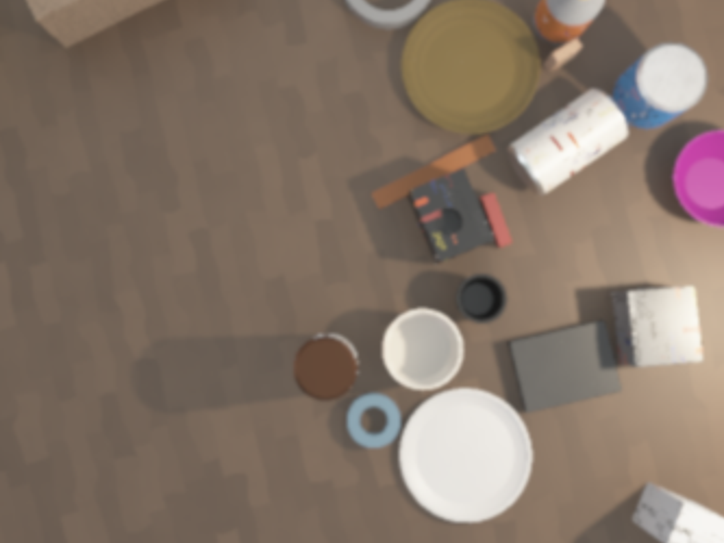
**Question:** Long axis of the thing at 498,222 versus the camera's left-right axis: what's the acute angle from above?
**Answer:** 71°

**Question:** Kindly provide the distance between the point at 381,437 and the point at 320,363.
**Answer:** 149 mm

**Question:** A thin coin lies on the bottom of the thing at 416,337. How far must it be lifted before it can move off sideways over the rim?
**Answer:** 57 mm

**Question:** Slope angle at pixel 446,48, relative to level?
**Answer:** 0°

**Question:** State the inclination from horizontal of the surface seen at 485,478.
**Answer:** 0°

